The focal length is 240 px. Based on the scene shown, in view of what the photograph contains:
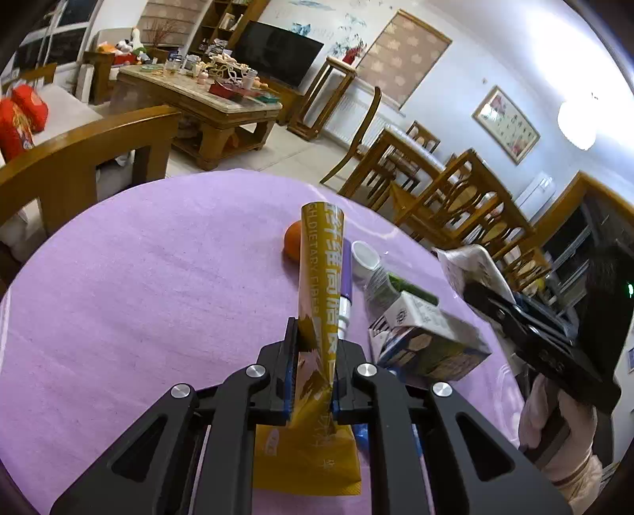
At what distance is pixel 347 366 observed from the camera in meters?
0.08

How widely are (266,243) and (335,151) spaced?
3185 millimetres

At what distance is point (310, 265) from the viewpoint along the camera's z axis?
0.09 m

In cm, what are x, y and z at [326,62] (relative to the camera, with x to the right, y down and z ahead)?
(17.4, -241.0, 214.3)

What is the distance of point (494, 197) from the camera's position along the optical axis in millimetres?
1174

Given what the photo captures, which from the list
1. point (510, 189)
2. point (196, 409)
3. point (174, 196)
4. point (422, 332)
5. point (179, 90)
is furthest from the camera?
point (510, 189)

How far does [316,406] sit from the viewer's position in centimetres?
7.9

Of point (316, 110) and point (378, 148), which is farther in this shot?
point (316, 110)

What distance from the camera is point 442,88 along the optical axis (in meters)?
2.24

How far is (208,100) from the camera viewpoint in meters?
1.12

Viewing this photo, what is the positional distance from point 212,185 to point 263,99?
1.79 m

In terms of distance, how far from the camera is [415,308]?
160 mm

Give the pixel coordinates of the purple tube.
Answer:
(346, 285)

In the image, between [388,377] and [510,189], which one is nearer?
[388,377]

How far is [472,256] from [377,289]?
3.44 inches

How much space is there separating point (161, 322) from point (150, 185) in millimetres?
127

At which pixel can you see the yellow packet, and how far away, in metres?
(321,300), 0.085 metres

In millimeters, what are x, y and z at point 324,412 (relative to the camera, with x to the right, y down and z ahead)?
(5, 54, 80)

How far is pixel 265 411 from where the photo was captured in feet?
0.20
